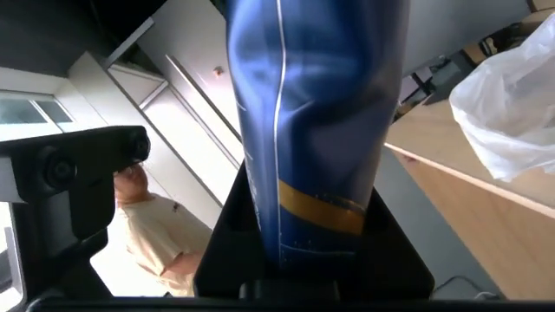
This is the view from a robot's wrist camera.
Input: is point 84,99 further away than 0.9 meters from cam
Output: Yes.
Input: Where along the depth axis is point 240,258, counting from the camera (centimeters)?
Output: 7.0 centimeters.
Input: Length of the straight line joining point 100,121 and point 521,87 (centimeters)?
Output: 240.4 centimeters.
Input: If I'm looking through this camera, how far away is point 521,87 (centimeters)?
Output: 48.5 centimeters.
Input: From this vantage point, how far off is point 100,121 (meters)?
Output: 2.146 meters.
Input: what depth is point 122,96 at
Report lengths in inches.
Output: 84.2 inches.
